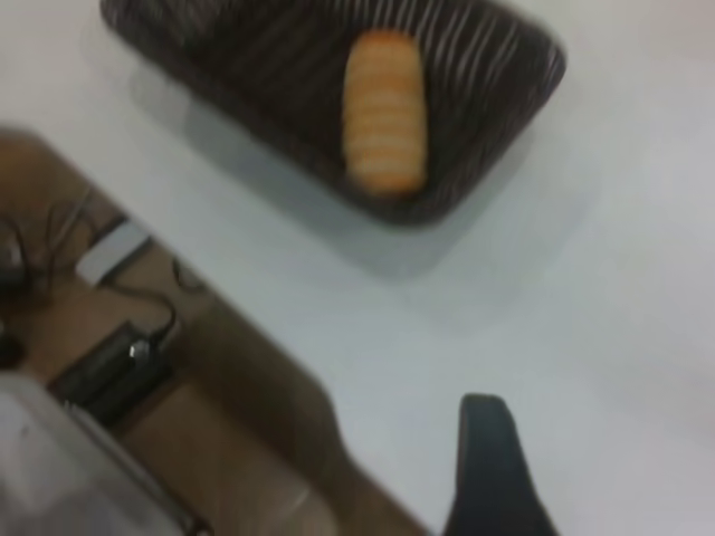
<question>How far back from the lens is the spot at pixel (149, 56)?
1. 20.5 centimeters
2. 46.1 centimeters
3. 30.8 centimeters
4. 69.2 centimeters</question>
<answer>2</answer>
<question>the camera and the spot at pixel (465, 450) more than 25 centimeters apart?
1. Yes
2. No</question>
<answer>2</answer>
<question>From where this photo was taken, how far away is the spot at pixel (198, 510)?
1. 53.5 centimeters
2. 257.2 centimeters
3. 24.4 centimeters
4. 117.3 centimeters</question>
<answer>4</answer>
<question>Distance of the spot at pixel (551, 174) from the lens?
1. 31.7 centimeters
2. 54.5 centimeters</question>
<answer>2</answer>
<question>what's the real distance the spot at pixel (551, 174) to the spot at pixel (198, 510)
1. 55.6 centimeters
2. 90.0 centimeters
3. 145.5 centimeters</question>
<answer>2</answer>
